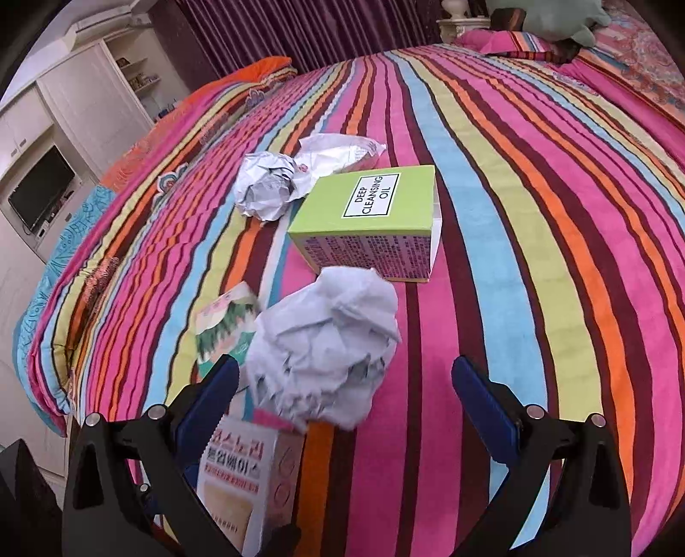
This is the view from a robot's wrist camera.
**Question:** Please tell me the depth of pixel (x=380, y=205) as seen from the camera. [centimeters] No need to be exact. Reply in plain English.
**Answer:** 13 cm, roughly.

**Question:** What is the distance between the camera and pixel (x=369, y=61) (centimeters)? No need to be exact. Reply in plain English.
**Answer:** It's about 77 cm away.

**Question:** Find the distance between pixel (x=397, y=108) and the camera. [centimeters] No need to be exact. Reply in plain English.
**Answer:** Maybe 33 cm.

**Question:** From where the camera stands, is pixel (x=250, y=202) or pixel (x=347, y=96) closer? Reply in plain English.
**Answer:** I'd say pixel (x=250, y=202).

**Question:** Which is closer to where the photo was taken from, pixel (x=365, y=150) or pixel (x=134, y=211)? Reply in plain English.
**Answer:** The closer one is pixel (x=365, y=150).

